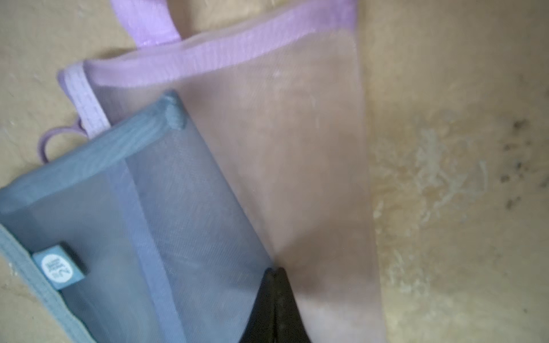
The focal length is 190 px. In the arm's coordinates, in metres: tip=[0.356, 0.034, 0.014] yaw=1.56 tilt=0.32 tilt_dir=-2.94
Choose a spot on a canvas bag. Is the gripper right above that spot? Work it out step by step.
Canvas bag: at (264, 79)
Going straight down, the gripper lands at: (275, 275)
Gap right in the picture ≈ -0.005 m
Gap up in the picture ≈ 0.088 m
Picture right, in the arm's axes = (cos(yaw), sin(yaw)) = (cos(1.56), sin(1.56)) = (0.011, 1.000)
Picture up, in the arm's axes = (-sin(yaw), cos(yaw)) = (-1.000, 0.011)
Move = gap right · picture right + gap up · picture up = -0.005 · (0.011, 1.000) + 0.088 · (-1.000, 0.011) = (-0.088, -0.004) m
New position = tip + move = (0.356, 0.034) + (-0.088, -0.004) = (0.268, 0.030) m
Distance to move = √((-0.088)² + (-0.004)²) = 0.088 m
Lined up (within 0.02 m)? 0.088 ≥ 0.02, so no
